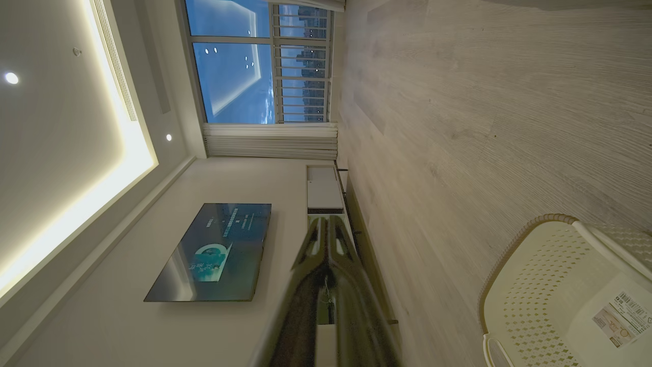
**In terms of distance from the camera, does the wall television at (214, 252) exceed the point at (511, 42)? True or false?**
true

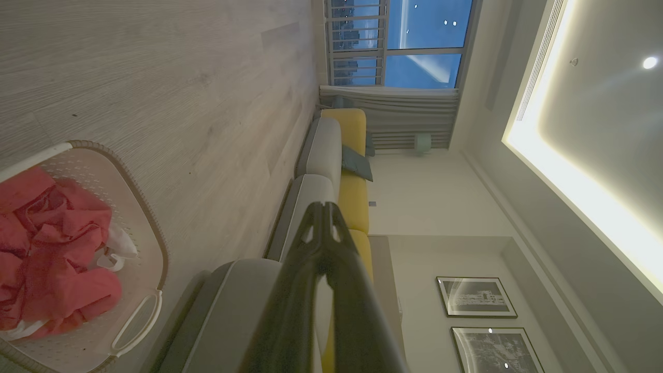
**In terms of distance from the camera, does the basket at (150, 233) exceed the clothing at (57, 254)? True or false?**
true

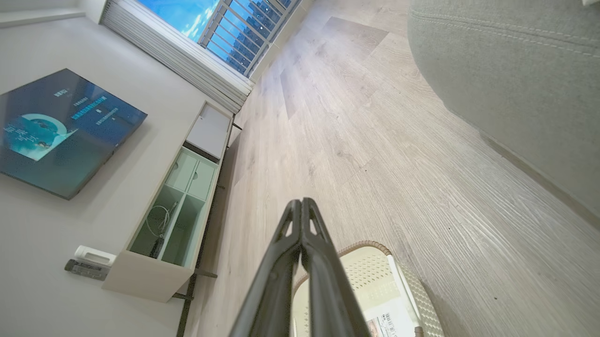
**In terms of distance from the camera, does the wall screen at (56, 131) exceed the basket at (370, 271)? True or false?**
true

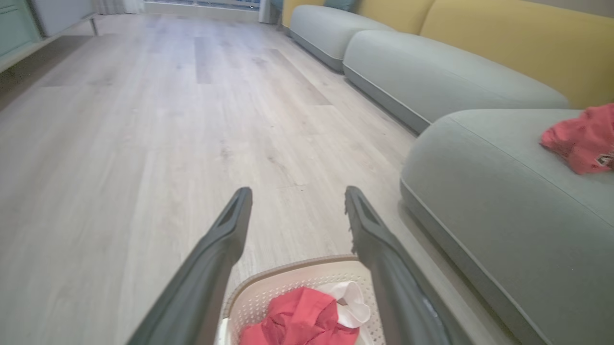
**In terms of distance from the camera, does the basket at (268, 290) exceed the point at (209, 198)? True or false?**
false

